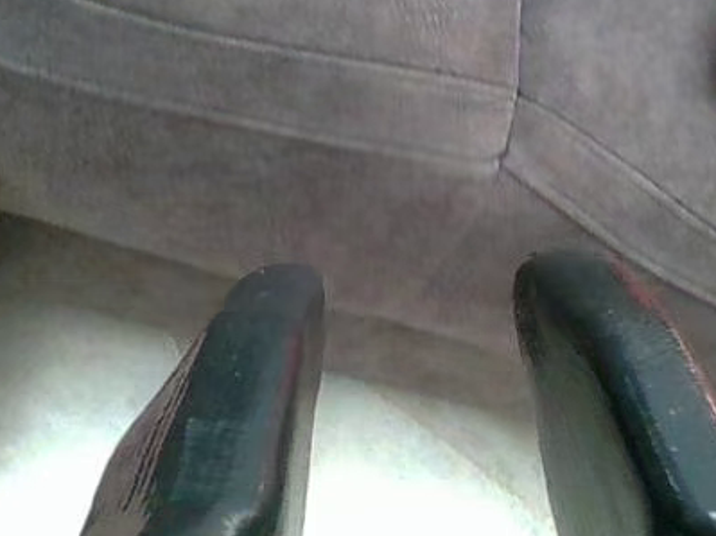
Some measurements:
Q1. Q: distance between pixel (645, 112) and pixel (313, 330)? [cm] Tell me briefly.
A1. Roughly 35.3 centimeters.

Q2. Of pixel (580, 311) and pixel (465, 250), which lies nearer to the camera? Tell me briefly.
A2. That would be pixel (580, 311).

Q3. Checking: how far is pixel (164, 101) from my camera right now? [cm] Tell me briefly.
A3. I'd say 32.6 centimeters.

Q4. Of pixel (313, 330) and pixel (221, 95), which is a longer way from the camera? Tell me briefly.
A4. Looks like pixel (221, 95).

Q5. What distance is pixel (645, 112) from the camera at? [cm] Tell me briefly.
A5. The depth is 38.5 centimeters.

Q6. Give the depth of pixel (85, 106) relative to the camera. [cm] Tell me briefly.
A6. 32.6 centimeters, roughly.

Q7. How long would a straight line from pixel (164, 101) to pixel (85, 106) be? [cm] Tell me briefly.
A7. Around 3.6 centimeters.

